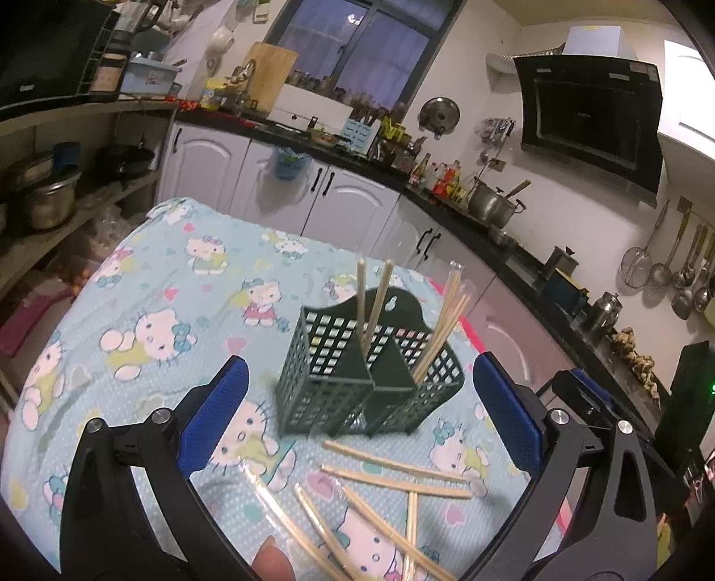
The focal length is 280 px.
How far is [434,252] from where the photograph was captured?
1064 millimetres

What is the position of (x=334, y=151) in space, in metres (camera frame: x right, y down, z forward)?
(-0.124, -0.739, 1.409)

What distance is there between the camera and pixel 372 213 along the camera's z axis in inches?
56.71

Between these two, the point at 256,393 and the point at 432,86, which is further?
the point at 432,86

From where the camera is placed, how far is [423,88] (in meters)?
1.554

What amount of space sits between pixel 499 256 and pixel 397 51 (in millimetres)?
1779

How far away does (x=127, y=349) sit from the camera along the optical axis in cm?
22.7

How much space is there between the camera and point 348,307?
0.267m

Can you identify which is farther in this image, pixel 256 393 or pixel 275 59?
pixel 275 59

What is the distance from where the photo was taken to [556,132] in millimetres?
961

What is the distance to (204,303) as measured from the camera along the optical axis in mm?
351

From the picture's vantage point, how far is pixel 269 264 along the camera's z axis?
0.510 meters

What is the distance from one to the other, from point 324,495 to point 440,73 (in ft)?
7.399

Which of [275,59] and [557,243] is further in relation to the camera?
[275,59]

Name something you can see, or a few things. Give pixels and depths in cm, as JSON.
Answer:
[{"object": "dark green slotted utensil caddy", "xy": [340, 393], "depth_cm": 22.6}, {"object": "Hello Kitty tablecloth", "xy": [157, 291], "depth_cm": 31.9}]

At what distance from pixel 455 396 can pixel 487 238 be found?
0.730m

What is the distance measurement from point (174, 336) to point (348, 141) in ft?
5.040

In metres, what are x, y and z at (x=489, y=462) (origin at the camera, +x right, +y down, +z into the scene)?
(0.195, 0.262, 0.308)
